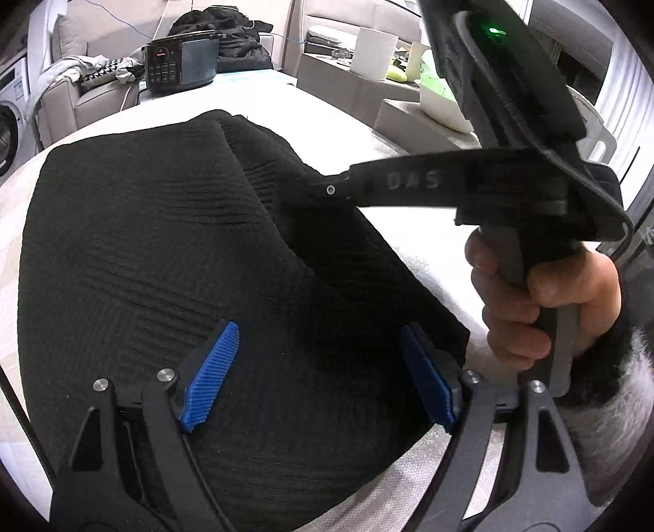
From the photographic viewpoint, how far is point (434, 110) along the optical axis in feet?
1.053

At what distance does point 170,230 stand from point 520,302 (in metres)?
0.216

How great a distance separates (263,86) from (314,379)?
589 mm

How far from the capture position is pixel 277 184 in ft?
0.652

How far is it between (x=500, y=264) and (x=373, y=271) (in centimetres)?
7.7

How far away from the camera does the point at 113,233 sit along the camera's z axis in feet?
0.462

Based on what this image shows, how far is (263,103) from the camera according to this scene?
390mm

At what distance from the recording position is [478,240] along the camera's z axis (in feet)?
0.359

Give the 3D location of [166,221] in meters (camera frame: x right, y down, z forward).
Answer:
(-0.114, -0.027, 0.160)

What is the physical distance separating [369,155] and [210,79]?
87.3 centimetres

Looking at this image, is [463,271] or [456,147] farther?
[456,147]

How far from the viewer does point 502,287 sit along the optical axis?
0.101 m

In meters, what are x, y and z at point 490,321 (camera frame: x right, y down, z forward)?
(0.095, 0.035, 0.114)

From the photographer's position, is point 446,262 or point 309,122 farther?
point 309,122

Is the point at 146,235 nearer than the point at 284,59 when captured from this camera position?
Yes

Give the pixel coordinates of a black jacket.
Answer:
(232, 37)

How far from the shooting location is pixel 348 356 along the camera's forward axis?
0.423ft

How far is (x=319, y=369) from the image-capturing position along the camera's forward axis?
0.123 m
